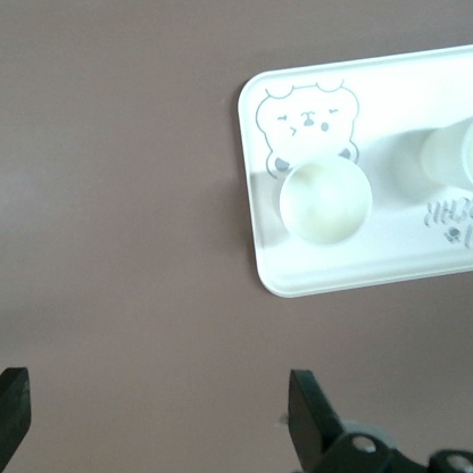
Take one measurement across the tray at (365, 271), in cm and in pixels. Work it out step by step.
True size ≈ 22.4 cm
Edge pixels: (387, 57), (417, 277)
Size in the image = √((417 − 387)² + (277 − 57)²) = 222 px
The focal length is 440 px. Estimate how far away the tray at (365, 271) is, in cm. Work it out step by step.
Depth = focal length × true size / size in the image = 440 × 22.4 / 222 = 44.4 cm
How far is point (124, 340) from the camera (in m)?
0.457
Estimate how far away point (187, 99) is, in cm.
42.9
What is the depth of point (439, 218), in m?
0.448
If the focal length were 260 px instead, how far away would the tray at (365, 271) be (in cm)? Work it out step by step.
Depth = focal length × true size / size in the image = 260 × 22.4 / 222 = 26.2 cm
